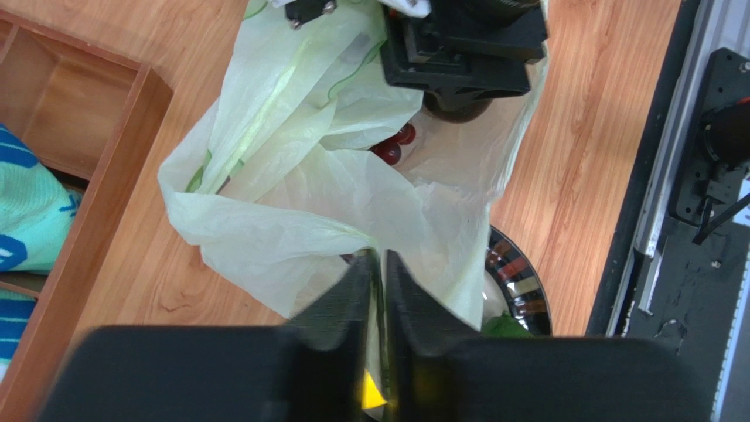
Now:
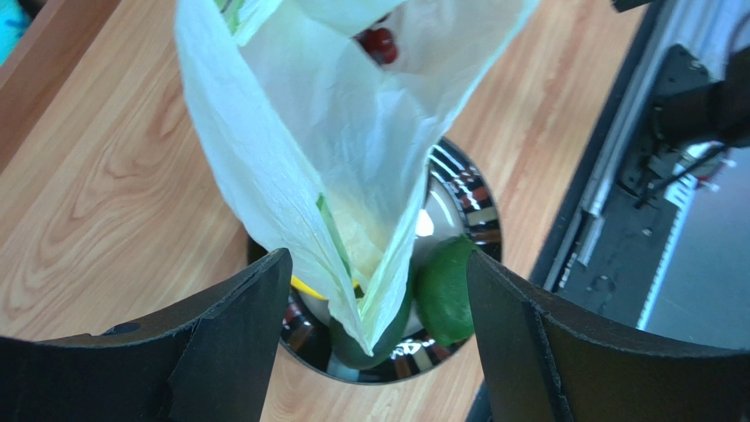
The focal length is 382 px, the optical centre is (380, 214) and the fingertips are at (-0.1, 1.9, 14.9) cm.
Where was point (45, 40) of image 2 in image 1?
[92, 214]
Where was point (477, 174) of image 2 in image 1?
[512, 244]
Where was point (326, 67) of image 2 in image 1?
[358, 186]
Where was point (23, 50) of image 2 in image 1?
[76, 230]
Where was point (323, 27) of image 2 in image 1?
[343, 151]
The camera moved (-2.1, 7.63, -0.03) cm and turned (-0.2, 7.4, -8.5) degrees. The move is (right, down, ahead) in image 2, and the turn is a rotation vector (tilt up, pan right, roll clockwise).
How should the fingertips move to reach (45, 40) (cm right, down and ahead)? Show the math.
In image 1: (92, 214)
Lens distortion: small
Corrected for the turn = (92, 214) rotated by (0.2, -7.4, 8.5) degrees = (10, 161)
Shift in y = 161 - 40 = 121 px
Pixels from centre = 161 - 214 = -53 px
Depth = (focal length * move down - pixels from centre * move ahead) / shift = (382 * 7.63 - (-53) * (-0.03)) / 121 = (2914.66 - 1.59) / 121 = 2913.07 / 121 = 24.1 cm
Right of the camera: about -21.4 cm
Down from the camera: about -11.1 cm
From the fingertips = (right, down, depth) - fingertips = (-21.4, -11.1, 24.1) - (-0.1, 1.9, 14.9) = (-21.3, -13.0, 9.2) cm
Is that point where the fingertips would close? no
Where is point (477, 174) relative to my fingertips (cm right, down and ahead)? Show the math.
In image 1: (512, 244)
Lens distortion: small
Corrected for the turn = (512, 244) rotated by (0.2, -7.4, 8.5) degrees = (453, 257)
Shift in y = 257 - 174 = 83 px
Pixels from centre = 257 - 214 = 43 px
Depth = (focal length * move down - pixels from centre * move ahead) / shift = (382 * 7.63 - 43 * (-0.03)) / 83 = (2914.66 - (-1.29)) / 83 = 2915.95 / 83 = 35.1 cm
Right of the camera = (x - centre x) * depth / focal length = (477 - 380) * 35.1 / 382 = 8.9 cm
Down from the camera = (y - centre y) * depth / focal length = (174 - 214) * 35.1 / 382 = -3.7 cm
From the fingertips = (right, down, depth) - fingertips = (8.9, -3.7, 35.1) - (-0.1, 1.9, 14.9) = (9.0, -5.6, 20.2) cm
Is that point where the fingertips would close? no
